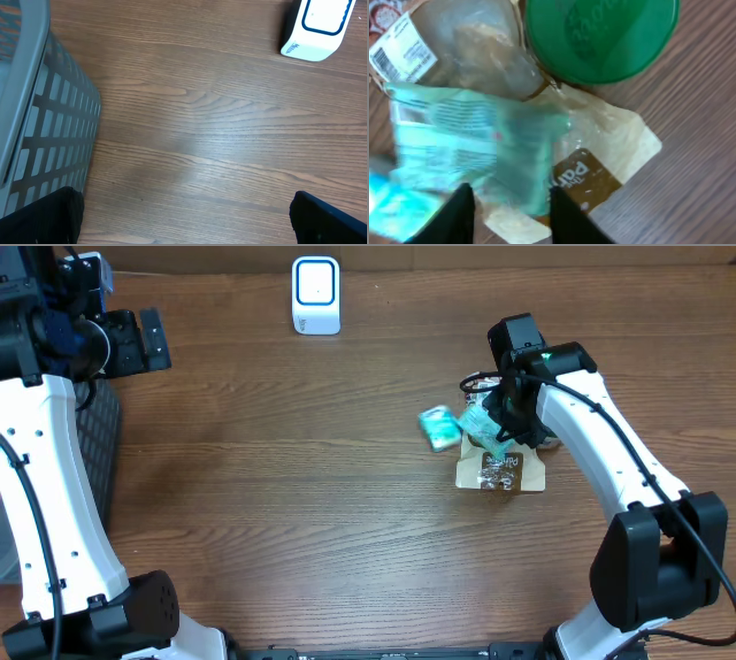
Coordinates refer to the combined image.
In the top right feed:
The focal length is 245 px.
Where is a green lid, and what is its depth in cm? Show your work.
Location: (604, 23)
Edges: (525, 30), (674, 30)
Apparent size = 674 - 525 = 149 px
True size ≈ 6.6 cm
Distance = focal length · true size / apparent size = 245 · 6.6 / 149 = 10.9 cm
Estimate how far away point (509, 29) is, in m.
0.151
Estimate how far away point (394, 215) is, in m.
0.186
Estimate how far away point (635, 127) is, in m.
0.169
